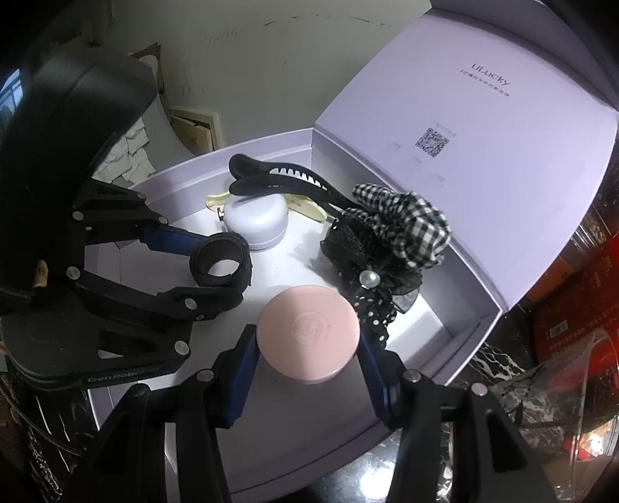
Question: distance from camera to the surface at (180, 172)?
Answer: 6.7 inches.

Question: the surface at (317, 264) further from lens than the surface at (257, 104)
(yes/no)
Answer: No.

Question: At what distance from the camera does the surface at (348, 179) appear?
Answer: 7.7 inches.

